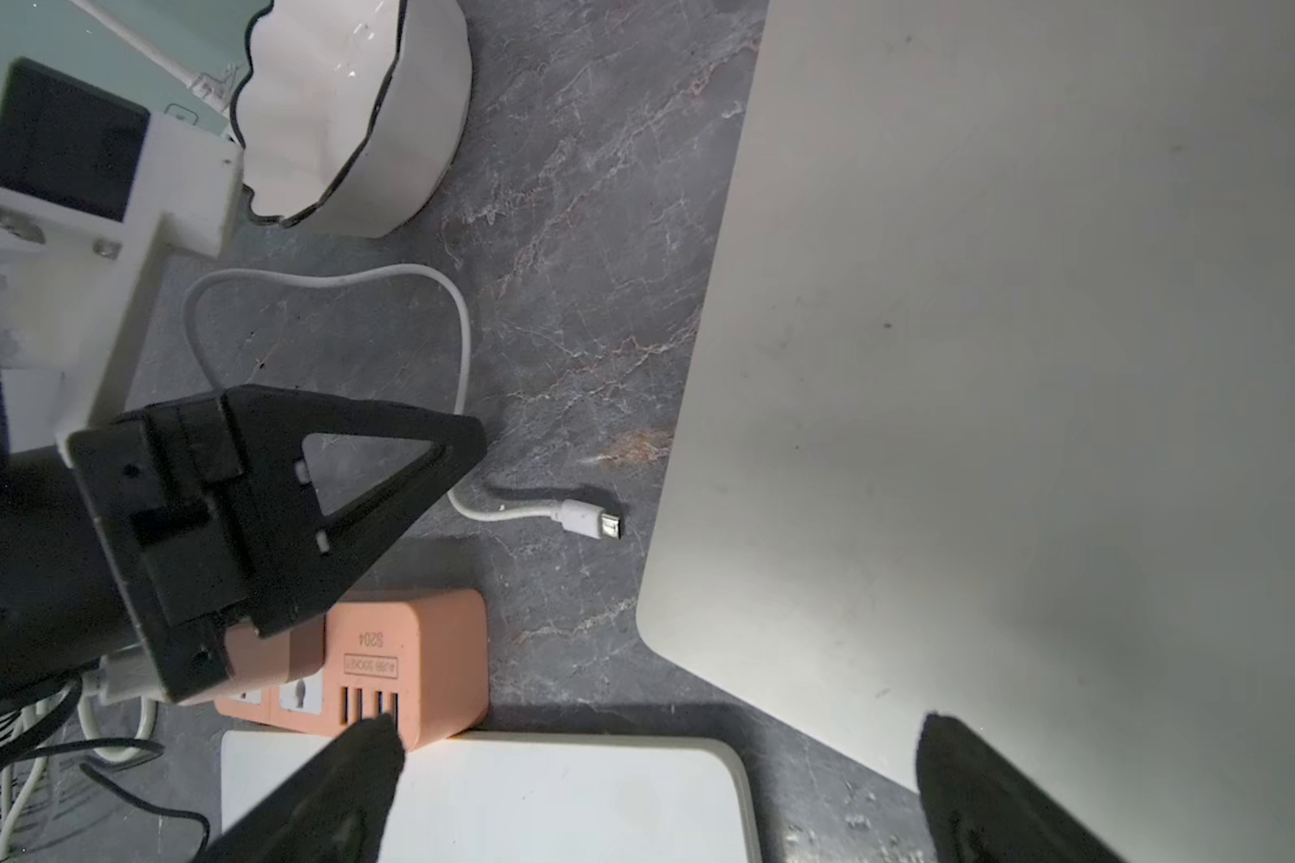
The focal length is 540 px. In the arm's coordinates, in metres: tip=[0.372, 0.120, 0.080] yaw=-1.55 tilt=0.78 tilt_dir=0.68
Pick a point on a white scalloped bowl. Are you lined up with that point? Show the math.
White scalloped bowl: at (353, 96)
Where the gripper would land if lowered straight down: (777, 663)
Error right in the picture ≈ -0.227 m
Error up in the picture ≈ 0.237 m
Picture right, in the arm's axes = (cos(yaw), sin(yaw)) = (cos(-1.55), sin(-1.55)) = (0.021, -1.000)
Picture up, in the arm's axes = (-sin(yaw), cos(yaw)) = (1.000, 0.021)
Move = error right × picture right + error up × picture up = -0.227 × (0.021, -1.000) + 0.237 × (1.000, 0.021) = (0.232, 0.232) m
Goal = tip + move = (0.372, 0.120) + (0.232, 0.232) = (0.604, 0.352) m
Distance to move = √(0.232² + 0.232²) = 0.328 m
Lined up (within 0.02 m)? 0.328 ≥ 0.02, so no
